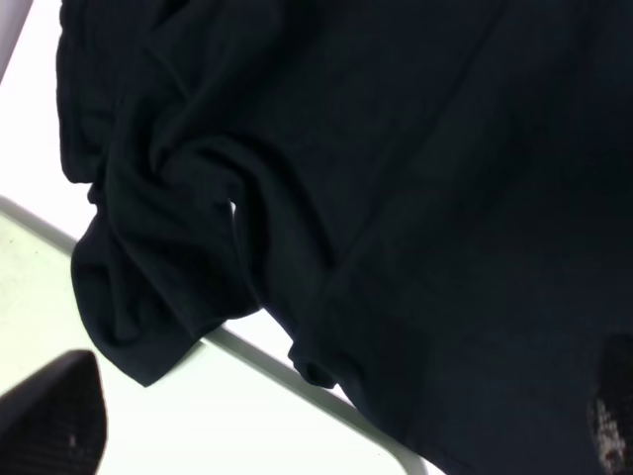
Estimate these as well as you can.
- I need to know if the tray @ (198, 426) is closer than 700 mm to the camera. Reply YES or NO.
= YES
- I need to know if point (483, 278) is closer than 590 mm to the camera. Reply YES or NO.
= YES
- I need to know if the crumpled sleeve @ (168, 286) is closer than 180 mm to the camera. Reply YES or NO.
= NO
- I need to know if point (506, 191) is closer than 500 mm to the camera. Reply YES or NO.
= YES
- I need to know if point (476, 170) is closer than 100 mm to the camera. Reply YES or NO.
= NO
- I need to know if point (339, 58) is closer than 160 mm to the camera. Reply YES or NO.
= NO
